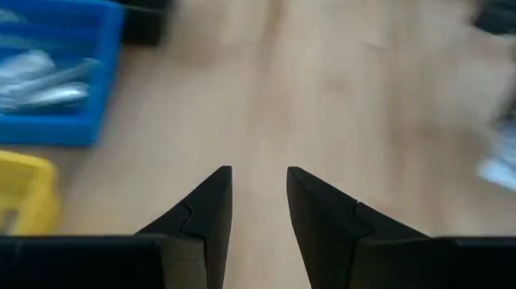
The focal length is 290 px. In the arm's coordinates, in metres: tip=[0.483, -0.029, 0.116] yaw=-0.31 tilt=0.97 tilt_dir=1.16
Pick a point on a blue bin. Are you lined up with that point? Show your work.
Blue bin: pixel (4, 22)
Spot straight below the gripper: (227, 252)
Gap right in the picture ~ -0.193 m
Gap up in the picture ~ 0.160 m
Picture right, in the arm's axes = (cos(yaw), sin(yaw)) = (cos(-0.31), sin(-0.31)) = (0.952, -0.305)
Picture up, in the arm's axes = (-sin(yaw), cos(yaw)) = (0.305, 0.952)
Move = gap right * picture right + gap up * picture up = -0.193 * (0.952, -0.305) + 0.160 * (0.305, 0.952) = (-0.135, 0.211) m
Target = tip + move = (0.483, -0.029) + (-0.135, 0.211) = (0.348, 0.182) m
Length of the move = sqrt((-0.135)**2 + 0.211**2) = 0.250 m
Lined up (within 0.02 m)? 0.250 >= 0.02, so no
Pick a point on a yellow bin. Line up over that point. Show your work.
Yellow bin: pixel (2, 183)
Spot straight below the gripper: (227, 252)
Gap right in the picture ~ -0.148 m
Gap up in the picture ~ 0.030 m
Picture right, in the arm's axes = (cos(yaw), sin(yaw)) = (cos(-0.31), sin(-0.31)) = (0.952, -0.305)
Picture up, in the arm's axes = (-sin(yaw), cos(yaw)) = (0.305, 0.952)
Move = gap right * picture right + gap up * picture up = -0.148 * (0.952, -0.305) + 0.030 * (0.305, 0.952) = (-0.132, 0.074) m
Target = tip + move = (0.483, -0.029) + (-0.132, 0.074) = (0.351, 0.045) m
Length of the move = sqrt((-0.132)**2 + 0.074**2) = 0.151 m
Lined up already (within 0.02 m)? 0.151 >= 0.02, so no
